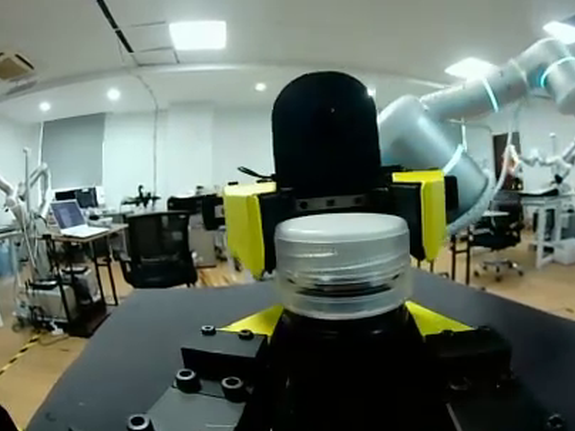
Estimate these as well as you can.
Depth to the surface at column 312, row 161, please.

0.20 m.

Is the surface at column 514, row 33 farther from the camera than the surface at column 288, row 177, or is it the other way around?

The surface at column 514, row 33.

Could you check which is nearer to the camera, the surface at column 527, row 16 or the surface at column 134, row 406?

The surface at column 134, row 406.

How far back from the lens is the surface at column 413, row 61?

2.55 m.

